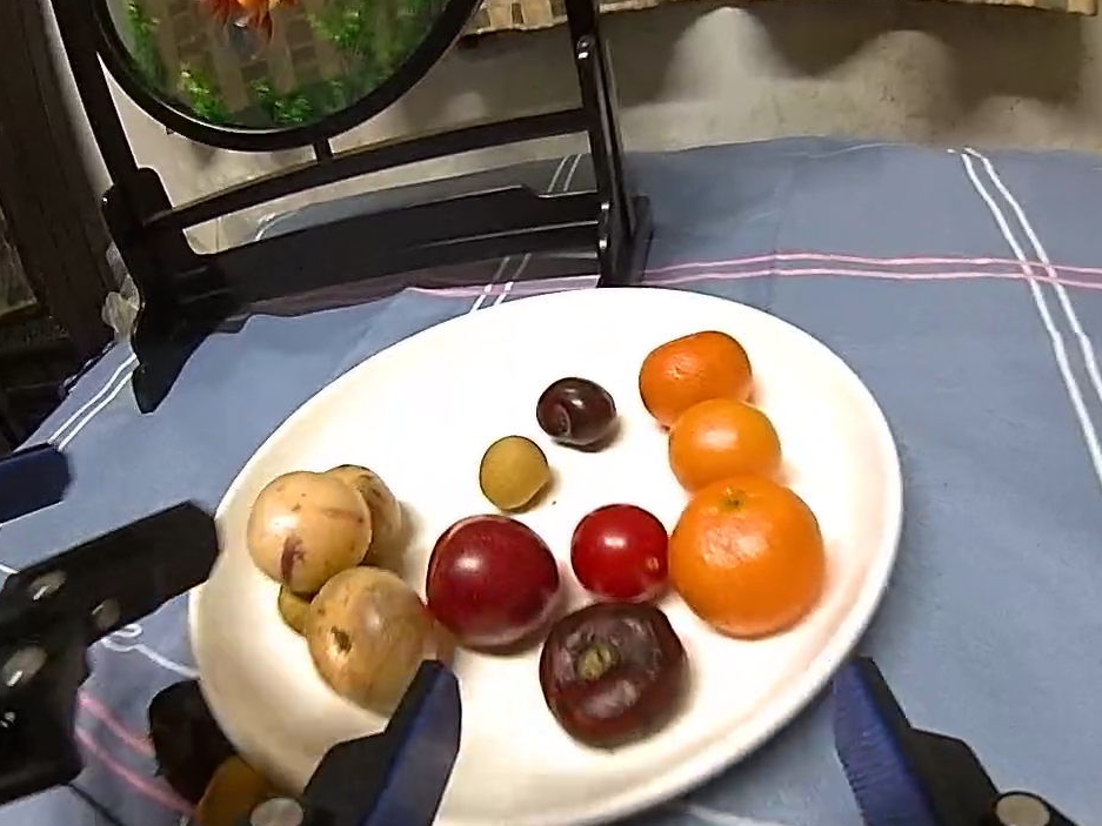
- Suppose a pointer is wrongly resting on the tan fruit at (309, 534) instead of the dark purple fruit at (615, 675). To fix it, should it slide left or right in the picture?
= right
- From the middle of the image, which direction, left or right, should a sideways sweep go so that it meets the tan fruit at (309, 534) on its way to the border?
= left
